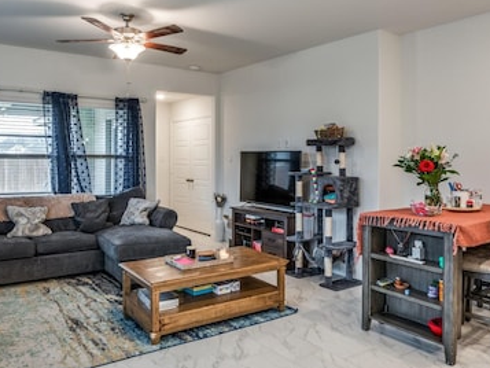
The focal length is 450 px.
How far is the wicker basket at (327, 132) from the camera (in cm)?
492.6
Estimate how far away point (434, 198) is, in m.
3.229
